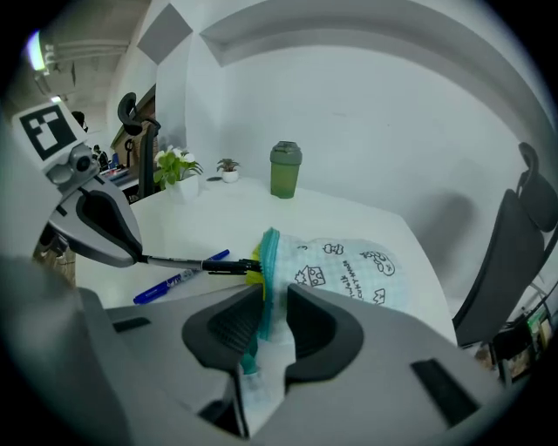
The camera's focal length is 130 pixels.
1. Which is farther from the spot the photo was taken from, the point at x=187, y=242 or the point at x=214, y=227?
point at x=214, y=227
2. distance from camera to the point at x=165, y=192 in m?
0.364
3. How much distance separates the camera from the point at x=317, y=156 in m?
0.470
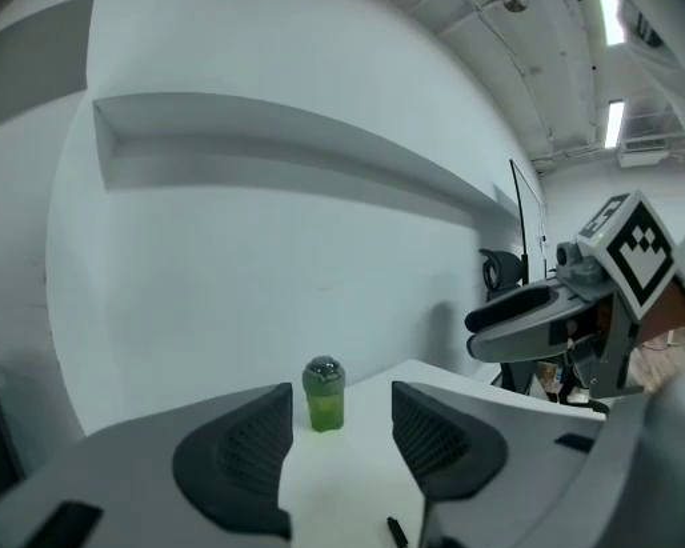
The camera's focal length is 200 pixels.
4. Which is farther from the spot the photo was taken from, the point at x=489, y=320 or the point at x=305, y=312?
point at x=305, y=312
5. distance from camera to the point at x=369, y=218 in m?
0.689
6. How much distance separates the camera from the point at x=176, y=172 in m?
0.384
